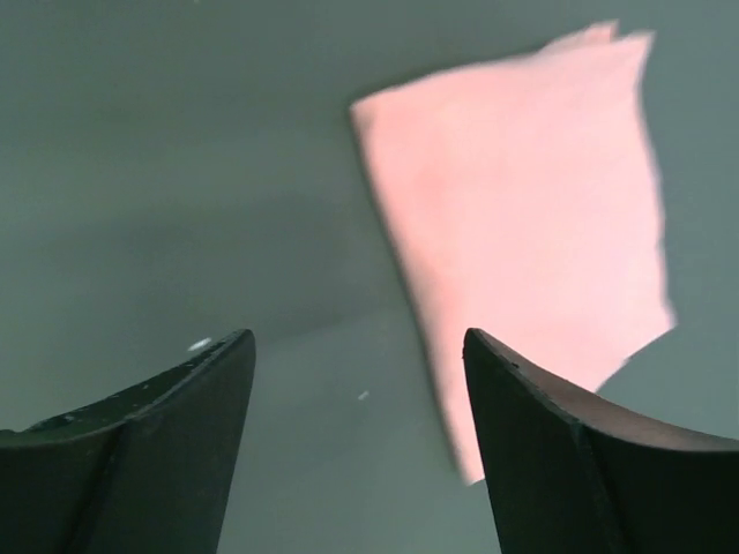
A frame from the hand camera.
- I need to know if point column 682, row 52 is closer than 200 mm to the camera. Return a boolean.
= False
- More than 100 mm between the camera and point column 146, row 232? Return a boolean.
= True
- How far from the camera would you say point column 12, row 398 is, in mm? Leave out the unit.
= 159
- I want to know how far point column 550, row 87 is from the camera. Use mm. Leave out the unit.
= 257
